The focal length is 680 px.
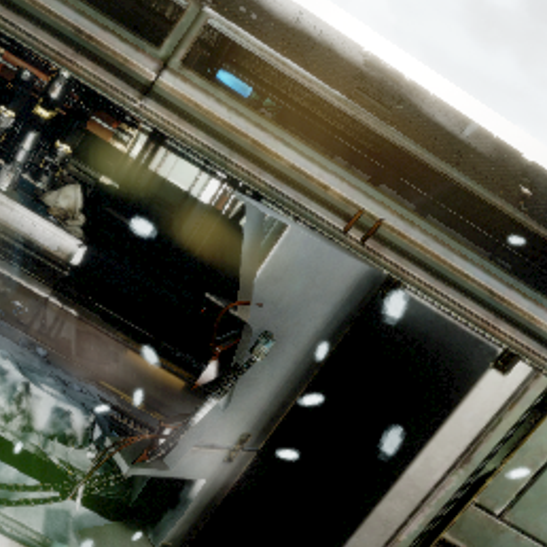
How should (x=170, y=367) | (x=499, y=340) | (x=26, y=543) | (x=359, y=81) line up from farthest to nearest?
(x=170, y=367) → (x=359, y=81) → (x=499, y=340) → (x=26, y=543)

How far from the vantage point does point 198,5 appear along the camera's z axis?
528cm

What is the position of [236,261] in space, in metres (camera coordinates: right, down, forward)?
(-0.80, -0.23, 13.33)

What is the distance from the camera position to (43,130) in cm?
1081

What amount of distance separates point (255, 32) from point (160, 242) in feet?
23.5

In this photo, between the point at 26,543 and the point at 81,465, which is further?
the point at 81,465

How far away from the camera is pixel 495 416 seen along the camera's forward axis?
5342mm

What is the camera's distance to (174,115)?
186 inches

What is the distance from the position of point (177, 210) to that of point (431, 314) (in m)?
8.53

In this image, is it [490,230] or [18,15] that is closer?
[18,15]

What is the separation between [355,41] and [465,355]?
3791mm

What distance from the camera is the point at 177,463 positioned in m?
4.48

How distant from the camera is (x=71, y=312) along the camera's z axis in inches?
367

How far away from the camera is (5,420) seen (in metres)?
5.27

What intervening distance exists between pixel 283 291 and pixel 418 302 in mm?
1288

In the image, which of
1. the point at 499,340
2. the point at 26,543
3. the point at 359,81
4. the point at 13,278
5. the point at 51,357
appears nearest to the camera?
the point at 26,543

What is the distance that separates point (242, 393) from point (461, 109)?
15.2ft

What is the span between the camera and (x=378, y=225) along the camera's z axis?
16.3 ft

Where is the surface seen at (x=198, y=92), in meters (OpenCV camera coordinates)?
(-0.57, -1.31, 4.91)

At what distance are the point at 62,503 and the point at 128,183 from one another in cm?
864

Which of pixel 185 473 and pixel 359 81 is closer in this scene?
pixel 185 473

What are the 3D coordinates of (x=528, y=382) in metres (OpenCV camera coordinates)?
(1.79, 0.79, 5.30)

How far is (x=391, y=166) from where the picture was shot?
34.0 feet
